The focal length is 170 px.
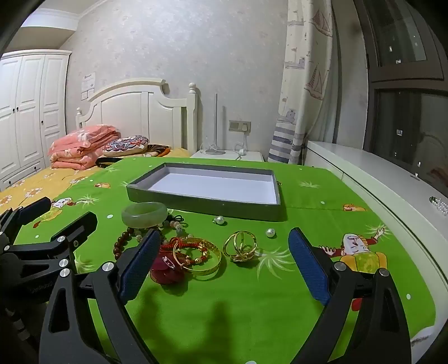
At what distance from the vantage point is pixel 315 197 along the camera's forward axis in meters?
0.351

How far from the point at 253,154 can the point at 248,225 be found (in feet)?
3.623

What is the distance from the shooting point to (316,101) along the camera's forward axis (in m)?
0.695

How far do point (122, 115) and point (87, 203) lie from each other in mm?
1431

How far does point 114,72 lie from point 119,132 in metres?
0.668

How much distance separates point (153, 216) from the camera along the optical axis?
0.754ft

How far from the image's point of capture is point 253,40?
1.011 metres

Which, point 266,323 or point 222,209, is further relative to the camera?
point 222,209

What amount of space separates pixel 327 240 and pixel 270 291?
0.430 feet

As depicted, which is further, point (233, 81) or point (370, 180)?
point (233, 81)

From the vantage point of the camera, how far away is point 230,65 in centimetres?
113.5

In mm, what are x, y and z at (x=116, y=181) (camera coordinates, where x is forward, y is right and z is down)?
(410, -300, -11)

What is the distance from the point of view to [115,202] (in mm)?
308

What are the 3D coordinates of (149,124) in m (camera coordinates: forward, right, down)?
(1.360, -0.672, -0.533)

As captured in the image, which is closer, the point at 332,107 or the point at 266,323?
the point at 266,323

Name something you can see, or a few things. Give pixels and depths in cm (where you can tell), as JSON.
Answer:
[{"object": "gold bangle", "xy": [206, 262]}, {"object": "empty grey tray", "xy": [202, 205], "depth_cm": 28.3}]

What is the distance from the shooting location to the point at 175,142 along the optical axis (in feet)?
4.576

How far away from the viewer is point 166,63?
3.817ft
